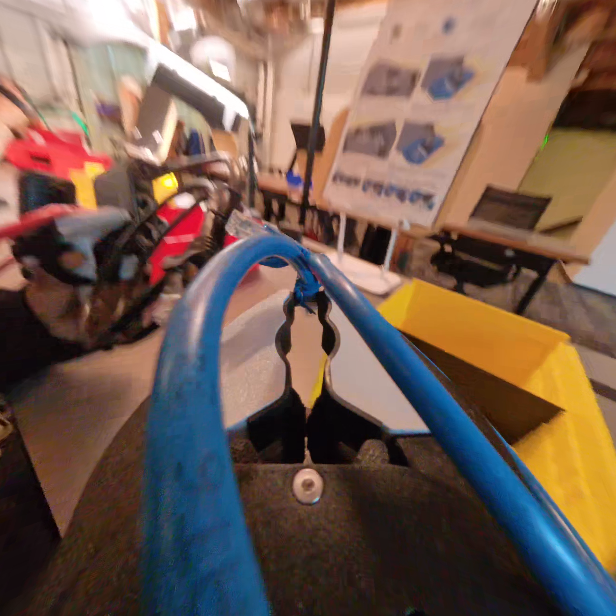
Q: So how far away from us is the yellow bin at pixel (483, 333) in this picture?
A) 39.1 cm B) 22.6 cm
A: A
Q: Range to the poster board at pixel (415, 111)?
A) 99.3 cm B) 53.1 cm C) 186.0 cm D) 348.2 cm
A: B
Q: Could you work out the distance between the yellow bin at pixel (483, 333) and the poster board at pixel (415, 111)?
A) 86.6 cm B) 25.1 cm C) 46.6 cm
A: C
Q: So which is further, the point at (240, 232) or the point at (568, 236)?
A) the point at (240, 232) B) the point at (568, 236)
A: B
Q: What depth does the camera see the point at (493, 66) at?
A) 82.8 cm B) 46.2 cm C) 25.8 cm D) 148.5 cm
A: B
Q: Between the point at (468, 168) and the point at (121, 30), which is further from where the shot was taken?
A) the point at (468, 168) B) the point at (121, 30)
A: B
